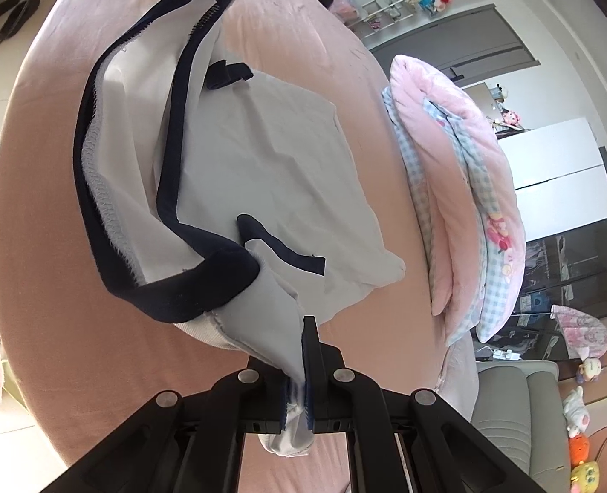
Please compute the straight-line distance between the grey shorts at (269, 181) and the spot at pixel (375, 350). Approximately 29.4 cm.
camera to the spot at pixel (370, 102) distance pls Approximately 71.6 cm.
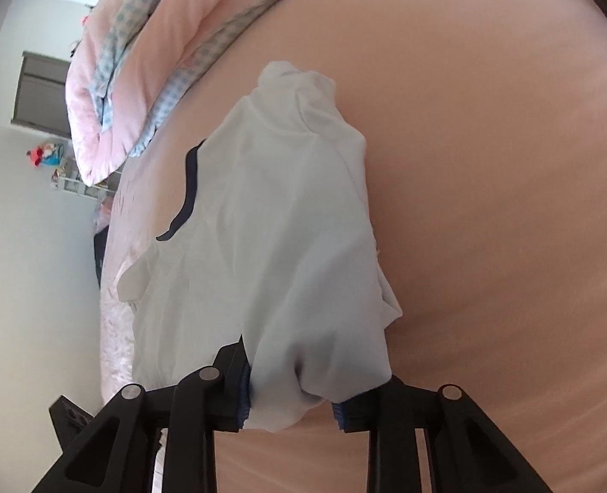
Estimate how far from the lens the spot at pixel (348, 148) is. Approximately 11.1 cm.
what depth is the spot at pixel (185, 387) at Approximately 6.7 cm.
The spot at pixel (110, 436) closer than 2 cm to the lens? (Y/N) N.
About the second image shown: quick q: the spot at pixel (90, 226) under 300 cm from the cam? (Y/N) Y.
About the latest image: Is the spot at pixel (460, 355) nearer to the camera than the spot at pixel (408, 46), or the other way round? The spot at pixel (460, 355).
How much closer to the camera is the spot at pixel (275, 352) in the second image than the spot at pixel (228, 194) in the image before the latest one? 12.8 cm.
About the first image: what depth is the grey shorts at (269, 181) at Approximately 24.5 cm.
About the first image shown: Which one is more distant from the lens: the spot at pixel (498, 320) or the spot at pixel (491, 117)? The spot at pixel (491, 117).
